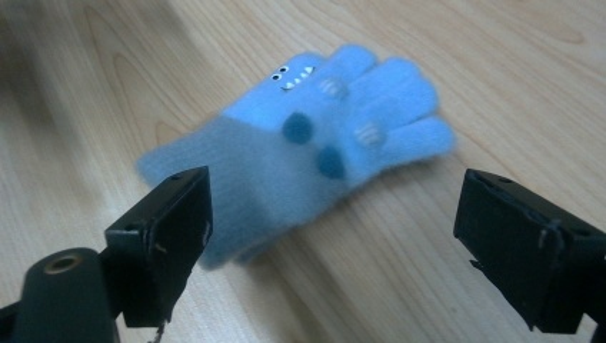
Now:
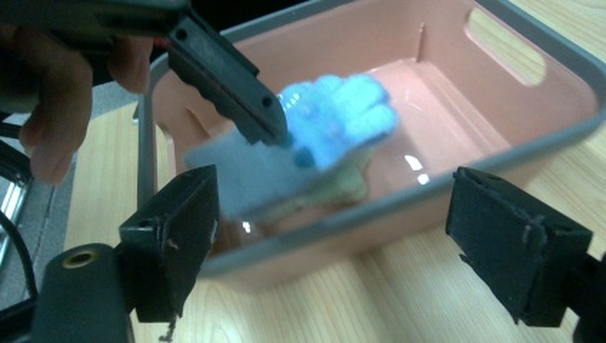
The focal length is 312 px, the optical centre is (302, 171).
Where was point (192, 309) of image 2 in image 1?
out of view
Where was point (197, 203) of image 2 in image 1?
on the gripper
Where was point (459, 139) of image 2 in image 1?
out of view
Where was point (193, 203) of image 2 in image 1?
on the gripper
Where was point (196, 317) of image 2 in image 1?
out of view
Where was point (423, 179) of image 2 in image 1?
out of view
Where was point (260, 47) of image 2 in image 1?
out of view
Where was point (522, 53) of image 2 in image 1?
out of view
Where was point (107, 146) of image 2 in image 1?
out of view
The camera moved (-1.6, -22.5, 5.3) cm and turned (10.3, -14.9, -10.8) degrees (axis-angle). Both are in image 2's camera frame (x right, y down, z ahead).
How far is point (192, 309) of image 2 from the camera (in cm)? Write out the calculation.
Same point in image 1: out of view, so can't triangulate
Depth ≈ 22.4 cm
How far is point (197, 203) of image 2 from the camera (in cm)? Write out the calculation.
Same point in image 1: it moves with the camera, so can't triangulate
Depth ≈ 7.7 cm
